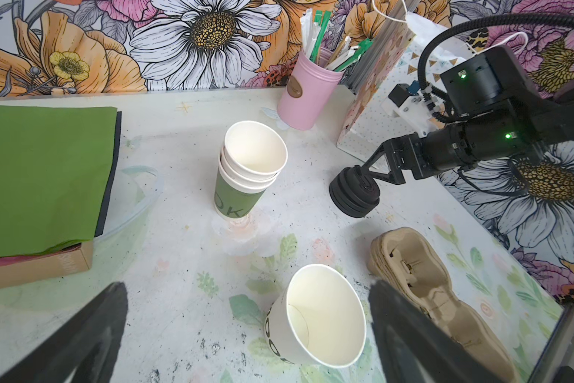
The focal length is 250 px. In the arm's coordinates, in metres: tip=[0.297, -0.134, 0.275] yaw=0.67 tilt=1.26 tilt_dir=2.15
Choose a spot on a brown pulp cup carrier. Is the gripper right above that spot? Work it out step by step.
Brown pulp cup carrier: at (400, 251)
Where the gripper would land: (183, 379)
Error right in the image ~ 0.335 m
Error up in the image ~ 0.157 m
Image right, in the arm's axes = (cos(yaw), sin(yaw)) = (cos(0.67), sin(0.67)) = (0.784, 0.621)
Image up, in the arm's axes = (-sin(yaw), cos(yaw)) = (-0.621, 0.784)
Move = error right * image right + error up * image up = 0.335 * (0.784, 0.621) + 0.157 * (-0.621, 0.784) = (0.165, 0.331) m
New position = tip + move = (0.297, -0.134) + (0.165, 0.331) = (0.462, 0.197) m
Length of the move = sqrt(0.165**2 + 0.331**2) = 0.370 m
Lined up (within 0.02 m)? 0.370 >= 0.02, so no
